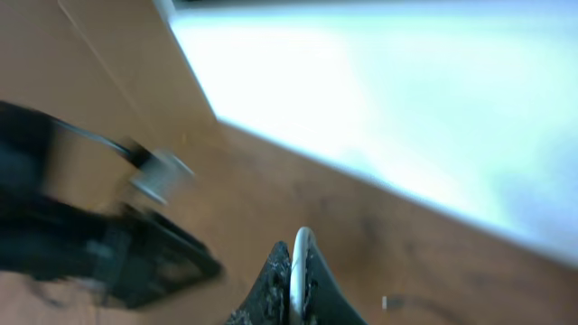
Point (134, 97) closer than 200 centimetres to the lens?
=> yes
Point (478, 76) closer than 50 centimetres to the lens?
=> yes
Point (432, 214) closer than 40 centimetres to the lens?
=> no
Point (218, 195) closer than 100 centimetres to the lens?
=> yes
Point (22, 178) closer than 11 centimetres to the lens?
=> no
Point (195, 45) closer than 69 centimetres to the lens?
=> no
